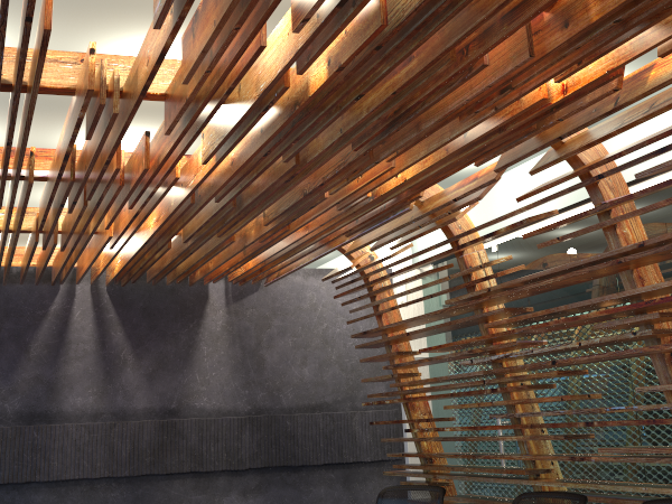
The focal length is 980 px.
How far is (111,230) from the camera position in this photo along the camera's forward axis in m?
6.86

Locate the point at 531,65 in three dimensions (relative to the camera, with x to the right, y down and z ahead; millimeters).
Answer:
(780, -736, 3858)

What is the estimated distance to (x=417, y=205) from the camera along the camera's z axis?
6.78m

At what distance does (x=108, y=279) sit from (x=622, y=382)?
4.49 meters

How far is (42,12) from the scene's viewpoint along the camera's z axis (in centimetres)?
342

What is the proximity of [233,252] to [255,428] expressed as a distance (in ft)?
7.39

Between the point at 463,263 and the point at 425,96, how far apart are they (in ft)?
9.02

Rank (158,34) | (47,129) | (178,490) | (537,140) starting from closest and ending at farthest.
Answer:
(158,34) < (537,140) < (47,129) < (178,490)

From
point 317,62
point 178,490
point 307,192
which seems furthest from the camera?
point 178,490

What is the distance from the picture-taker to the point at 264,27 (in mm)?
3509

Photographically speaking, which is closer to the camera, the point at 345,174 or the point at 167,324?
the point at 345,174

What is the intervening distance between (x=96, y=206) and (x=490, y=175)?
7.68 ft

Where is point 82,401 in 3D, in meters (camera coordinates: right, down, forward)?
(-2.22, 1.28, 8.95)

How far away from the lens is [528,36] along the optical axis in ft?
12.2

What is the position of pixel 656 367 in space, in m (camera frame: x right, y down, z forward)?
(1.63, 0.57, 5.22)

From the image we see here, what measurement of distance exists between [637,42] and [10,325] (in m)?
6.64

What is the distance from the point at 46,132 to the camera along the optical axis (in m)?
6.57

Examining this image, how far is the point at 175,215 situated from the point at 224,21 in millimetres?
3309

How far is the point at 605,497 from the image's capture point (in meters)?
5.68

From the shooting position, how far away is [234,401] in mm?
9407

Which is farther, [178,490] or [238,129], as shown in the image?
[178,490]

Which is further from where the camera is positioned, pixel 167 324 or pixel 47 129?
pixel 167 324

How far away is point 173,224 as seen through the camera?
6.58 meters
